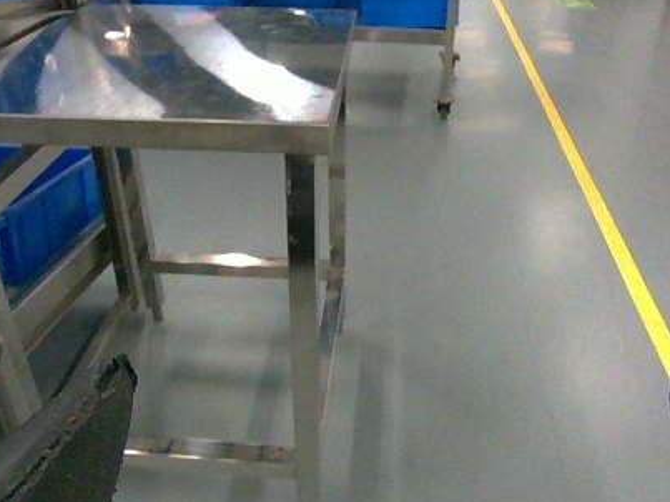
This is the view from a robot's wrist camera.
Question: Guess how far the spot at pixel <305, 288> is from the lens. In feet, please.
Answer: 2.9 feet

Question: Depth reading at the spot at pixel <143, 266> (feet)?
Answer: 5.3 feet

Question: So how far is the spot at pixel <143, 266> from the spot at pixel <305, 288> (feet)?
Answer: 2.7 feet

